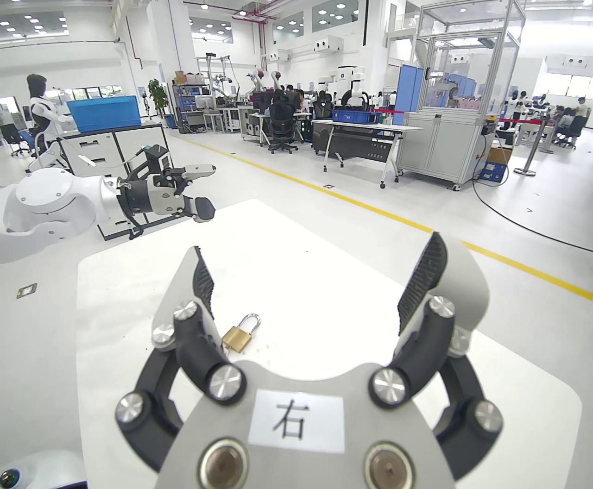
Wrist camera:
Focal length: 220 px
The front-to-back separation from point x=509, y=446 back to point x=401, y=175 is 3.15 meters.
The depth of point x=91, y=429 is 0.28 meters.
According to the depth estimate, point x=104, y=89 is 5.06 meters from the camera.
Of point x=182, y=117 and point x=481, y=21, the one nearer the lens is point x=481, y=21.
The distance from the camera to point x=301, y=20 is 5.73 meters.
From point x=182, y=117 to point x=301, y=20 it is 4.24 meters.
